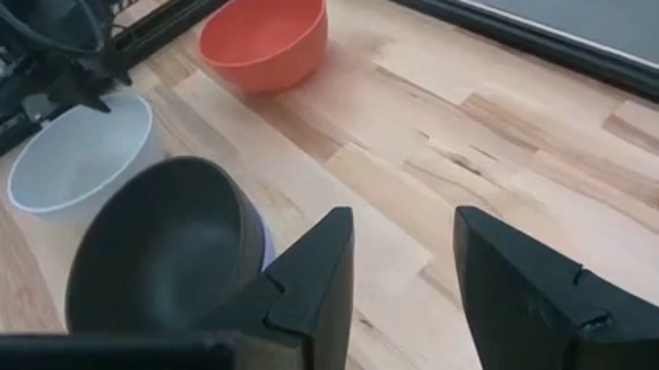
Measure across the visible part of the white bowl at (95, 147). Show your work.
Physical size ≈ 15.0 cm
Edge pixels: (26, 211), (147, 103)
Apparent size = √((147 − 26)² + (211 − 103)²) = 162 px
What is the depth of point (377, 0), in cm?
65.6
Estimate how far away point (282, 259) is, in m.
0.080
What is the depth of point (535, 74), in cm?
49.5
